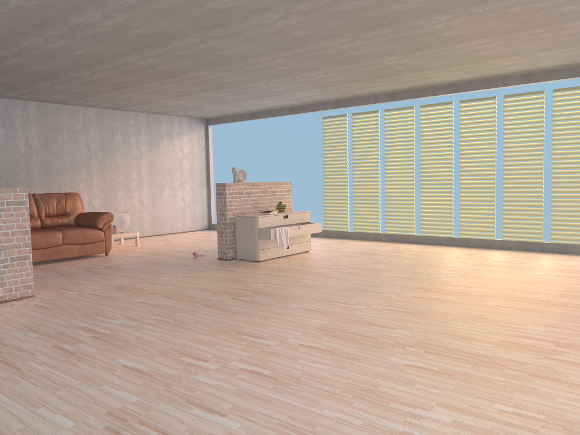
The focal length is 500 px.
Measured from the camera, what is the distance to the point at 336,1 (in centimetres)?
396

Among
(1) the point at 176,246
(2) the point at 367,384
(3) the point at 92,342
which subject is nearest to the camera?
(2) the point at 367,384

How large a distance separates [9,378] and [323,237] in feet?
22.6

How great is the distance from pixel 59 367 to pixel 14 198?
2368 millimetres

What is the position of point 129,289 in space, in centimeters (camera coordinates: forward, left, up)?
(513, 164, -73)

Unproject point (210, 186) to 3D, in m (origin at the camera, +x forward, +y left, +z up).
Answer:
(11.25, 1.77, 0.70)

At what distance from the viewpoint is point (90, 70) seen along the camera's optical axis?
6.16 m

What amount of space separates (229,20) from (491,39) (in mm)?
2714

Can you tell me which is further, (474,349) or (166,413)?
(474,349)

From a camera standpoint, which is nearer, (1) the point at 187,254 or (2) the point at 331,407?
(2) the point at 331,407

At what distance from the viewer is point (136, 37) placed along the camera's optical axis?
480 centimetres

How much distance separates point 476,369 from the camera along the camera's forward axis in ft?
9.19

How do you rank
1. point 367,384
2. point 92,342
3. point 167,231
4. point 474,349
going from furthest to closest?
point 167,231
point 92,342
point 474,349
point 367,384

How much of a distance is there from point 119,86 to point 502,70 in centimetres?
532

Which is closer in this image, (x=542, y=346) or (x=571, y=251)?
(x=542, y=346)

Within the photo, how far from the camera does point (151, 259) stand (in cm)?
709

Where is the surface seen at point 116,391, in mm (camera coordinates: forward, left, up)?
(2601, 899, -902)

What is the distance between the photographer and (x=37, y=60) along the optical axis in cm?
560

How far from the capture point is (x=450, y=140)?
25.4 ft

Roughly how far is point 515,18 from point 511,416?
365 centimetres

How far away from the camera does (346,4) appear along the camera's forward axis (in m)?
4.03

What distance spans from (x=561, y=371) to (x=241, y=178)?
5023mm

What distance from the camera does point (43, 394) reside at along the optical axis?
8.48 feet
